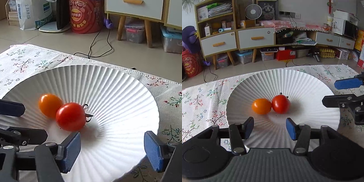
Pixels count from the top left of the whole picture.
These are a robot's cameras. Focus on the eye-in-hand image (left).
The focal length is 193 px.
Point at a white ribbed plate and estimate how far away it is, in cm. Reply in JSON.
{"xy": [129, 88], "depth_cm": 26.5}
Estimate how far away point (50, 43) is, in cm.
125.4
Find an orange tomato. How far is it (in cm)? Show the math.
Pixel: (49, 104)
Edges: (44, 115), (54, 94)
Size in the image = sqrt((54 - 44)^2 + (115 - 94)^2) = 23 px
Physical size: about 3.0 cm
Depth = focal length * physical size / size in the image = 193 * 3.0 / 23 = 25.2 cm
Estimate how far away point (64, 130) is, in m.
0.241
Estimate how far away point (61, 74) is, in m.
0.294
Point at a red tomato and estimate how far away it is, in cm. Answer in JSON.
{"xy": [70, 116], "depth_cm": 22.4}
